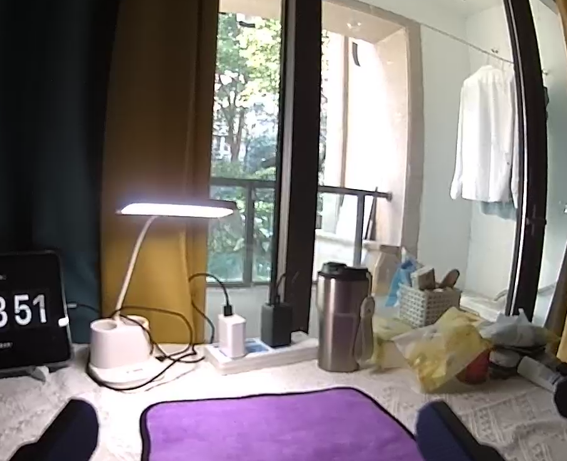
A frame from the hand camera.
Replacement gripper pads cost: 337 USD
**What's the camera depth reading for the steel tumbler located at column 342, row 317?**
22.1 inches

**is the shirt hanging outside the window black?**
No, it's white.

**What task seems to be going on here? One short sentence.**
The gripper seems to be positioned over a purple cloth, perhaps to handle or fold it.

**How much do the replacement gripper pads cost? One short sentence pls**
The replacement gripper pads cost 337 USD.

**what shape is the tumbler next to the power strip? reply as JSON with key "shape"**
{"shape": "cylindrical"}

